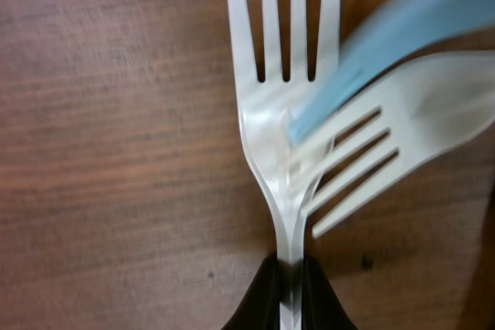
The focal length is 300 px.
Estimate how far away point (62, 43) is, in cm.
8.0
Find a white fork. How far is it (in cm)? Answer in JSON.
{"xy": [271, 99], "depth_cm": 8.0}
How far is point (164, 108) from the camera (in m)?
0.085
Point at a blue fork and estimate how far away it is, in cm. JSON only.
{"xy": [412, 23], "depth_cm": 7.4}
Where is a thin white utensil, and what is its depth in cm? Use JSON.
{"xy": [443, 96], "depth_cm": 7.9}
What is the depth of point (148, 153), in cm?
8.9
